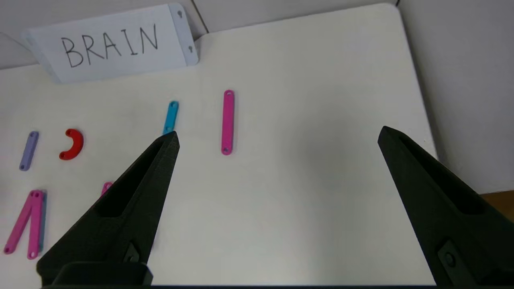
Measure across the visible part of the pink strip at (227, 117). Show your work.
True span ≈ 13.1 cm
Edges: (226, 154), (229, 89)
Apparent span = sqrt((229 - 226)^2 + (154 - 89)^2) = 65 px
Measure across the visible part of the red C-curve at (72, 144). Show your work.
True span ≈ 6.5 cm
Edges: (68, 159), (76, 130)
Apparent span = sqrt((76 - 68)^2 + (159 - 130)^2) = 30 px
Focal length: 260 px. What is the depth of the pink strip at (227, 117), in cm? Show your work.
Depth = focal length * true span / apparent span = 260 * 13.1 / 65 = 52.4 cm
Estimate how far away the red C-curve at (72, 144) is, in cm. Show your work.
Depth = focal length * true span / apparent span = 260 * 6.5 / 30 = 56.3 cm
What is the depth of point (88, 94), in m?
0.585
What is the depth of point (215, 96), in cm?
53.4
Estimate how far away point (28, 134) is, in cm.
57.7
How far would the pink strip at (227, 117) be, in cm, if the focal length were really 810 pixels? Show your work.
Depth = focal length * true span / apparent span = 810 * 13.1 / 65 = 163.2 cm
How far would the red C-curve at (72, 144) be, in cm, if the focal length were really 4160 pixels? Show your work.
Depth = focal length * true span / apparent span = 4160 * 6.5 / 30 = 901.3 cm
